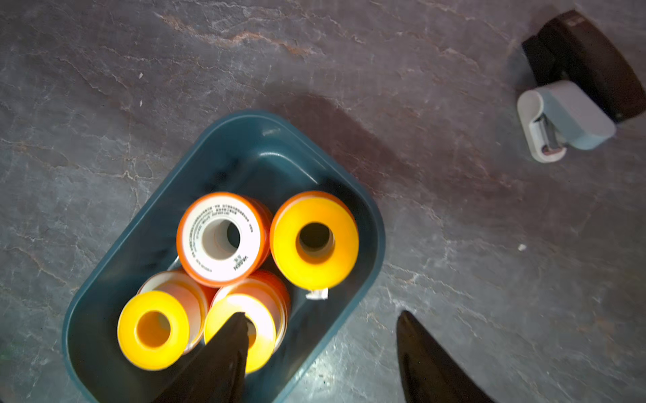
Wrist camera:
[request] Measure the width of the yellow roll located at (317,269) from the image.
[A] 3 centimetres
[B] 9 centimetres
[C] 4 centimetres
[D] 6 centimetres
[reply] [D] 6 centimetres
[request] The orange-sided tape roll located at (218,263) and the yellow roll located at (317,269): which is further from the camera?
[A] the orange-sided tape roll
[B] the yellow roll
[reply] [A] the orange-sided tape roll
[request] Can you tell how far the dark teal storage box is from the camera?
[A] 11 centimetres
[B] 5 centimetres
[C] 23 centimetres
[reply] [C] 23 centimetres
